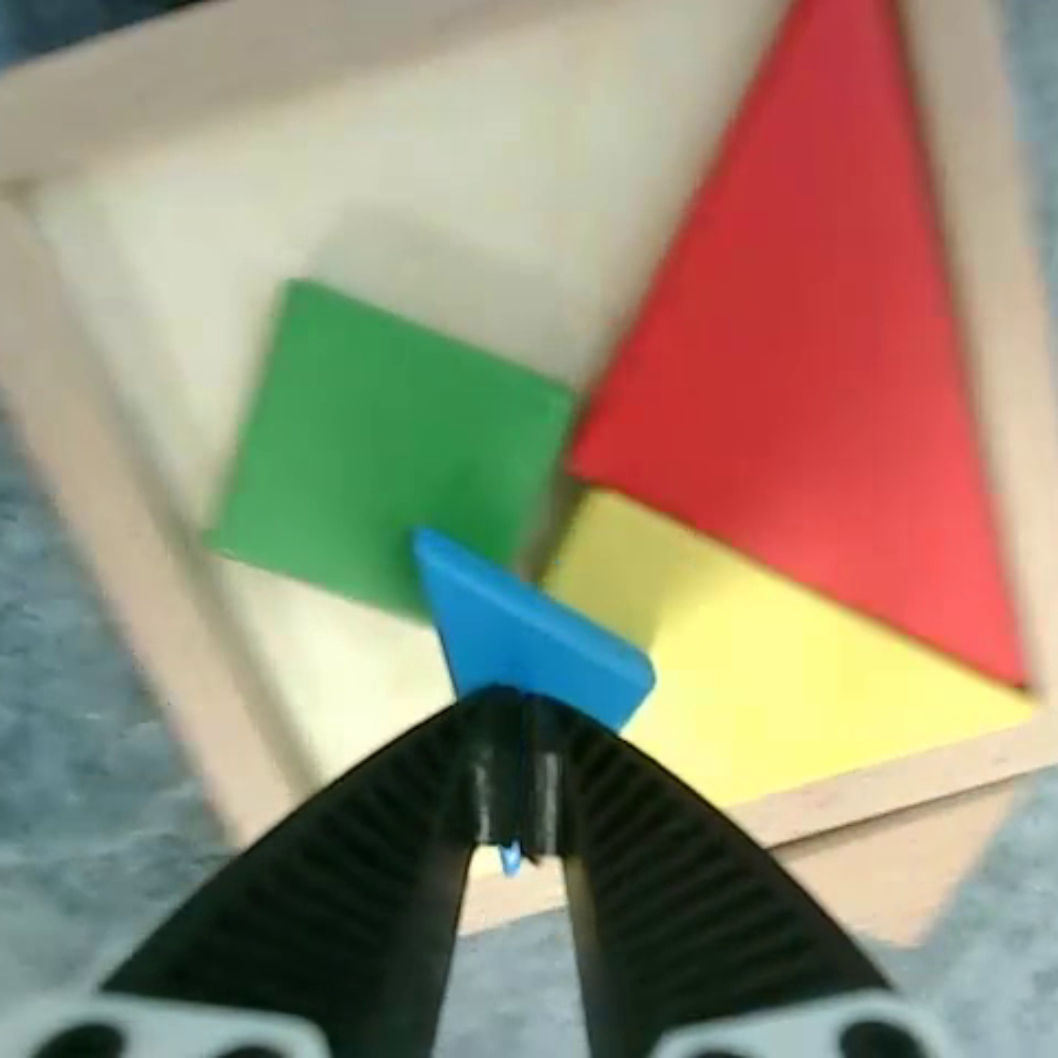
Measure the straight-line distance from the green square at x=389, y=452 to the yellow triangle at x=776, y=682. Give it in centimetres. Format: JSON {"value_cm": 5.9}
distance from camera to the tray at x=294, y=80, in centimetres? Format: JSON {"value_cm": 10.6}
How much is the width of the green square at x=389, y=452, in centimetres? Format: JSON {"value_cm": 3.6}
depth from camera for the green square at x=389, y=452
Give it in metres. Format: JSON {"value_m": 0.118}
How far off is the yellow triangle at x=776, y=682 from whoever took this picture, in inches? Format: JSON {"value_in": 5.2}
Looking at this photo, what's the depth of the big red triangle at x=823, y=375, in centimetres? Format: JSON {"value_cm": 12.0}
